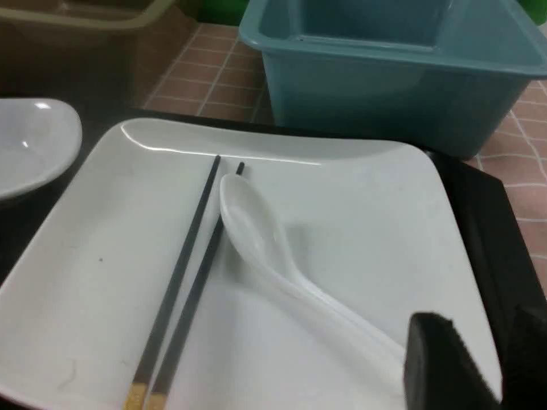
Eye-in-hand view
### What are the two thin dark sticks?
A pair of chopsticks

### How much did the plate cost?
I can't tell the plate's price from a photo.

### Range to the spot at pixel <358, 214>?
13.4 inches

### Please tell me the depth of the spot at pixel <241, 83> as seen from the camera.
19.4 inches

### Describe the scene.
A white, rounded-square plate holds a white spoon and a pair of dark chopsticks, and it sits on something black. Plastic bins stand behind it on a tiled surface, and part of another white dish shows at the left. Dark gripper fingers are visible at the lower right.

